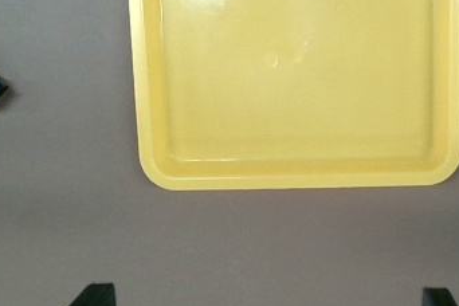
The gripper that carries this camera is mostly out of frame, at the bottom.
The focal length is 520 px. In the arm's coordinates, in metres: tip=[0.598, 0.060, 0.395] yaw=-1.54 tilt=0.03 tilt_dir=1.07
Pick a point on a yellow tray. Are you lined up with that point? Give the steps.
Yellow tray: at (297, 47)
Going straight down, the gripper lands at: (304, 127)
Error right in the picture ≈ -0.006 m
Error up in the picture ≈ 0.086 m
Picture right, in the arm's axes = (cos(yaw), sin(yaw)) = (cos(-1.54), sin(-1.54)) = (0.031, -1.000)
Picture up, in the arm's axes = (-sin(yaw), cos(yaw)) = (1.000, 0.031)
Move = error right × picture right + error up × picture up = -0.006 × (0.031, -1.000) + 0.086 × (1.000, 0.031) = (0.086, 0.009) m
Goal = tip + move = (0.598, 0.060) + (0.086, 0.009) = (0.684, 0.069) m
Length of the move = √(0.086² + 0.009²) = 0.086 m
Lined up (within 0.02 m)? 0.086 ≥ 0.02, so no
